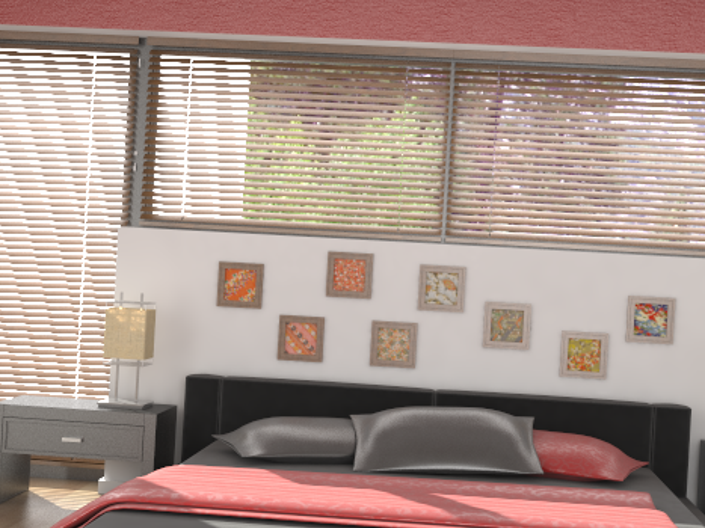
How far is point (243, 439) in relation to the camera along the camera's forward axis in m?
5.18

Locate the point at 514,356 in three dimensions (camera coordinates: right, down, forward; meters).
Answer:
(0.71, 0.41, 5.84)

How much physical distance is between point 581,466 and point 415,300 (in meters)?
1.18

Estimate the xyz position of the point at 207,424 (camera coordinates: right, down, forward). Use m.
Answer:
(-0.62, 0.69, 5.76)

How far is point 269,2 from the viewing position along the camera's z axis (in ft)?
19.9

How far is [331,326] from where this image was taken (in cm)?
591

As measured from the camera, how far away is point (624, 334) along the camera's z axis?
5.80m

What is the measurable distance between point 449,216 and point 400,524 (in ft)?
8.13

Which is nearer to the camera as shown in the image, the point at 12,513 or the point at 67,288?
the point at 12,513

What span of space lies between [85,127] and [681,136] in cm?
277

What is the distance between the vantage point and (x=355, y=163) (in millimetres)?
6248

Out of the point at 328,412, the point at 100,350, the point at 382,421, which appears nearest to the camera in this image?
the point at 382,421

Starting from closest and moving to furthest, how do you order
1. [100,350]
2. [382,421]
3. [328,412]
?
[382,421]
[328,412]
[100,350]

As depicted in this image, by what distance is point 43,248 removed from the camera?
6.31m

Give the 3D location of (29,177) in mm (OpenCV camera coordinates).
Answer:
(-1540, -413, 6382)

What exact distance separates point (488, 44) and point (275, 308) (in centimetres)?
151

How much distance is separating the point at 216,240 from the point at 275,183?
461mm

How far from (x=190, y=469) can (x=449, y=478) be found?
98 centimetres

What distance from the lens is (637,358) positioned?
5.80m

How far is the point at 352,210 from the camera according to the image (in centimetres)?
620

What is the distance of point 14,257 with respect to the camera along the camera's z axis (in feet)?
20.9

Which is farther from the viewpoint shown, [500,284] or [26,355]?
[26,355]

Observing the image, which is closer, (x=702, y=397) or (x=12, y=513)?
(x=12, y=513)
